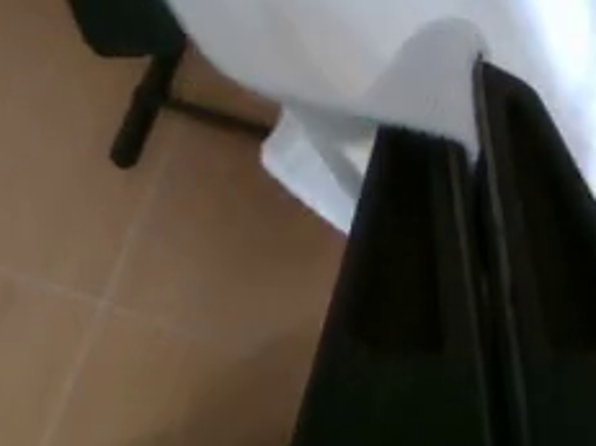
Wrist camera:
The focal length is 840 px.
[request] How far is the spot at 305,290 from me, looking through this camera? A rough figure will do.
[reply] 1.33 metres or so.
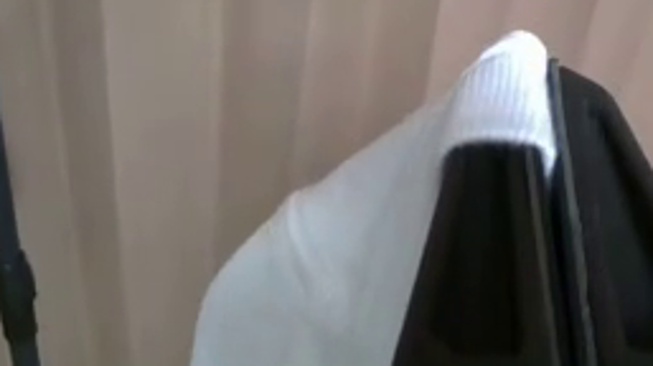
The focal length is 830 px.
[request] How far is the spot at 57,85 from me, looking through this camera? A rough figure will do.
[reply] 1.18 metres or so.
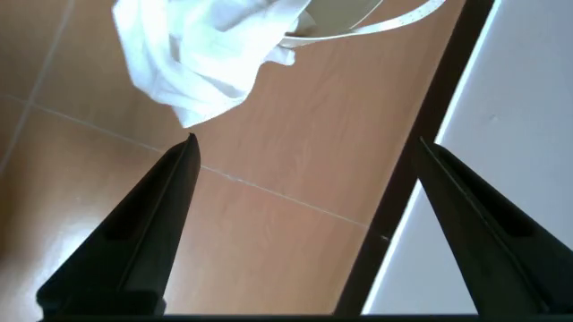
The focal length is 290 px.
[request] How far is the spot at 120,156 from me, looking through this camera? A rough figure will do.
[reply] 0.57 metres or so.
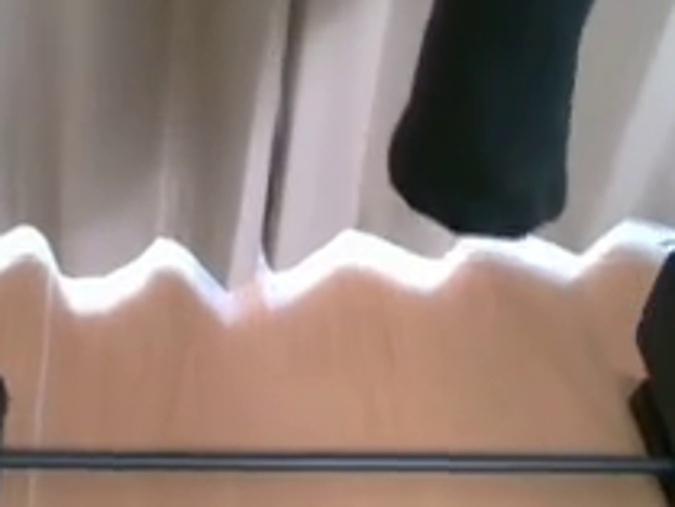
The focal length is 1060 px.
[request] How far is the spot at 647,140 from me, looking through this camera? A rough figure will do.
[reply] 1.31 metres or so.
